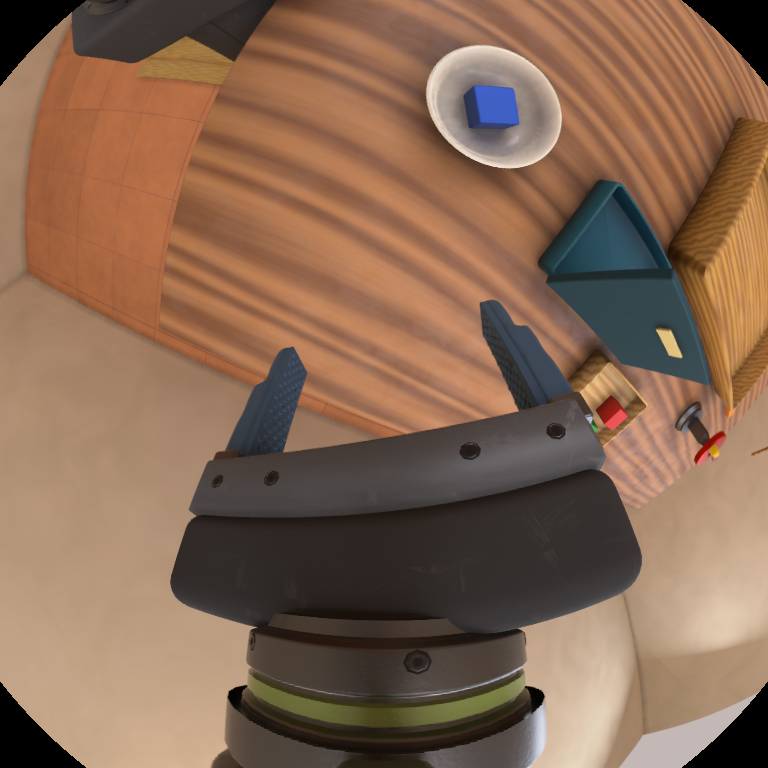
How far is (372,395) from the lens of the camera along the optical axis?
37.5cm

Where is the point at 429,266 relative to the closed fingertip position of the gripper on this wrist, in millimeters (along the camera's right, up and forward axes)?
(43, 91, 115)

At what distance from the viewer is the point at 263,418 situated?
0.114 metres

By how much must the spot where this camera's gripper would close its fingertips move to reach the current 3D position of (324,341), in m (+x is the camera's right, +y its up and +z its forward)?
(-0.069, 0.024, 0.171)

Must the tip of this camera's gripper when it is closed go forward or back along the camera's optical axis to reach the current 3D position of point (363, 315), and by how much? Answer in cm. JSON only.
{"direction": "forward", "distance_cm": 15.0}

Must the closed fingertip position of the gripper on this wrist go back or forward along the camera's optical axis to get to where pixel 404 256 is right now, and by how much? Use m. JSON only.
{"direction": "forward", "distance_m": 0.109}

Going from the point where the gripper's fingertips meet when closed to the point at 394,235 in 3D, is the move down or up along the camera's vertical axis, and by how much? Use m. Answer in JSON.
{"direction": "up", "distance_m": 0.114}

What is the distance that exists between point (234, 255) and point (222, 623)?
0.996 m

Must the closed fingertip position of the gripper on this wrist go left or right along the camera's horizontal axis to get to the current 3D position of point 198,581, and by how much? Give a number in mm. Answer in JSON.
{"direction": "left", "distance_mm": 46}

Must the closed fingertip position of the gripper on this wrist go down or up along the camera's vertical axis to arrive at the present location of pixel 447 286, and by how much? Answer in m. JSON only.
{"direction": "up", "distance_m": 0.075}

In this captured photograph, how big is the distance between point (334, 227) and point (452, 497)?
0.259 m

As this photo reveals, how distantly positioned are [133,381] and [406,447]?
1.418 meters

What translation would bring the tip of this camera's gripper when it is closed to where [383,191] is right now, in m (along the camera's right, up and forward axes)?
(-0.002, 0.147, 0.068)

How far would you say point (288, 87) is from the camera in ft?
0.491

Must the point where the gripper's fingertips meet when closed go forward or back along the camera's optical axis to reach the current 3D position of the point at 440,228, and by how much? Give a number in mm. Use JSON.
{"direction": "forward", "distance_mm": 90}

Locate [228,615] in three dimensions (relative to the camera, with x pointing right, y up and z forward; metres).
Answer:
(-0.035, -0.051, 0.044)

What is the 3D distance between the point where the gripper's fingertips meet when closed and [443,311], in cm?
16.7

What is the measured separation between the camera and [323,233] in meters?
0.246

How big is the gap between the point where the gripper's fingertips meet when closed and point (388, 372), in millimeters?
199

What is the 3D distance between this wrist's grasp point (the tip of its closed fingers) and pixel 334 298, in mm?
160
